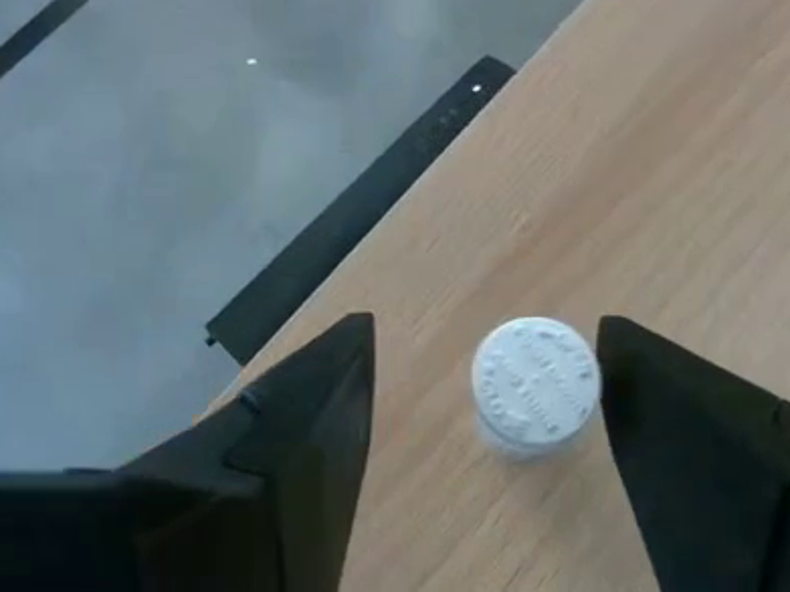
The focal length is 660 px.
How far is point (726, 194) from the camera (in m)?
0.169
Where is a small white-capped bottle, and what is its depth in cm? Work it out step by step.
Pixel: (534, 382)
Edges: (471, 387), (601, 387)
Apparent span = 601 - 471 = 130 px
Actual span ~ 1.8 cm
Depth = focal length * actual span / apparent span = 660 * 1.8 / 130 = 9.1 cm
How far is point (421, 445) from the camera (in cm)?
15.6
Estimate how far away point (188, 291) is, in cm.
124.3
